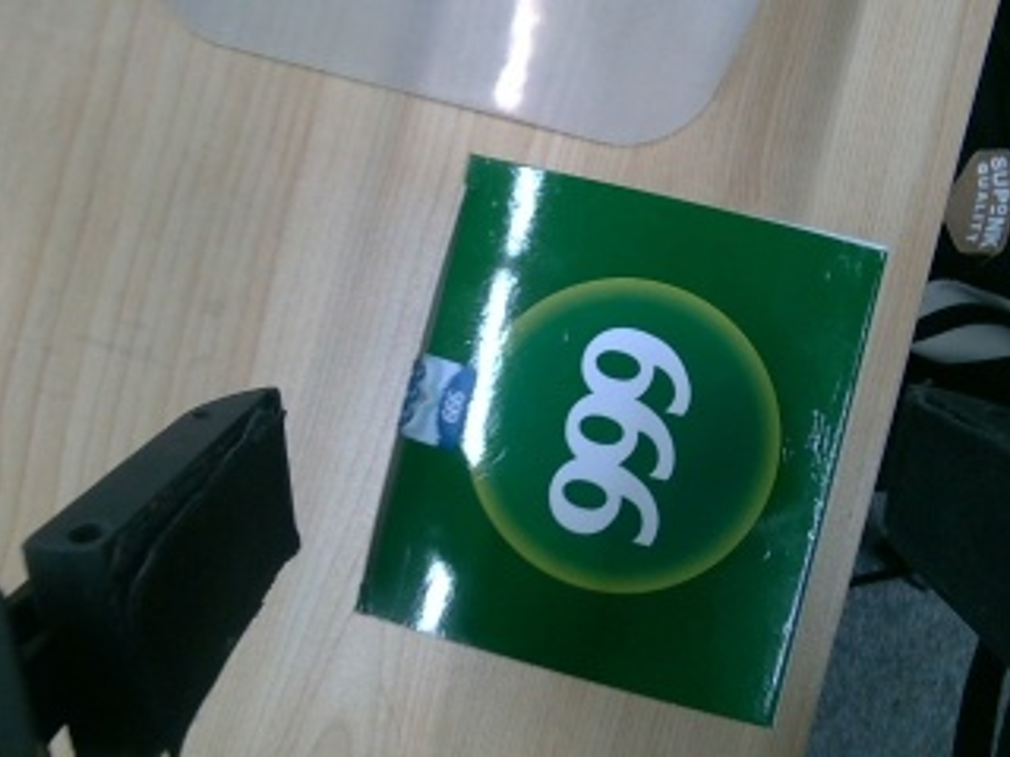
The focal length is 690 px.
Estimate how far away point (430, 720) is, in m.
0.20
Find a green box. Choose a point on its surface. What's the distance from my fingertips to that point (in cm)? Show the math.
Where the fingertips would meet: at (576, 424), depth: about 11.4 cm
Green box: at (635, 376), depth: about 12.0 cm
Ahead = object depth - fingertip depth = 12.0 - 11.4 = 0.6 cm
Right of the fingertips: about 1.1 cm
Down from the fingertips: about -0.8 cm
Total distance = sqrt(ahead^2 + right^2 + down^2) = sqrt(0.6^2 + 1.1^2 + (-0.8)^2) = 1.5 cm
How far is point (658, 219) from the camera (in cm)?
12.1
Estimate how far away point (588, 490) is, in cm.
12.0
